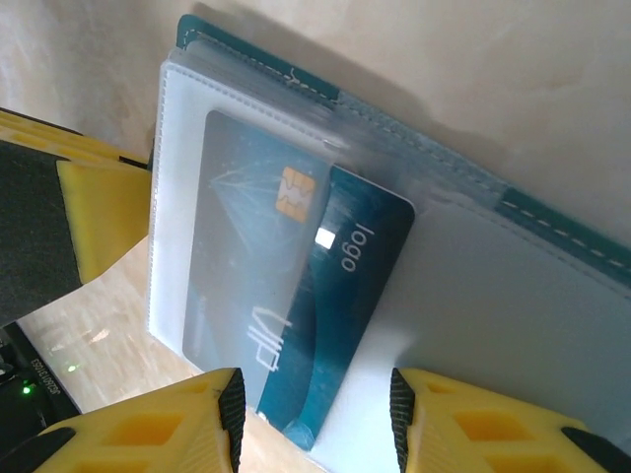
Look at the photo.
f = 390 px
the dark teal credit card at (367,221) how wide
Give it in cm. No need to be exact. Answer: ~2 centimetres
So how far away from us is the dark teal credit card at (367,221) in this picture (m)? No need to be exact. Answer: ~0.08 metres
